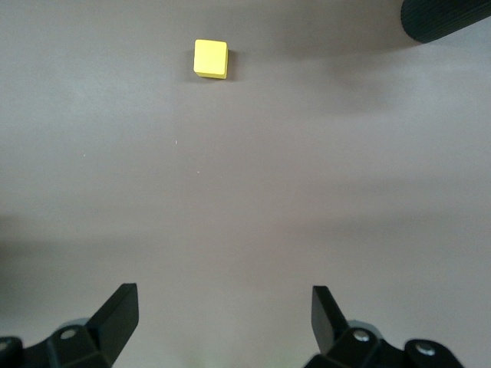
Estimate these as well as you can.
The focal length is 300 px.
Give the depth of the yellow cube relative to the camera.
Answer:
approximately 47.1 cm
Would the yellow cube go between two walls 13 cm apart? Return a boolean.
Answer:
true
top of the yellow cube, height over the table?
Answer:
approximately 4.8 cm
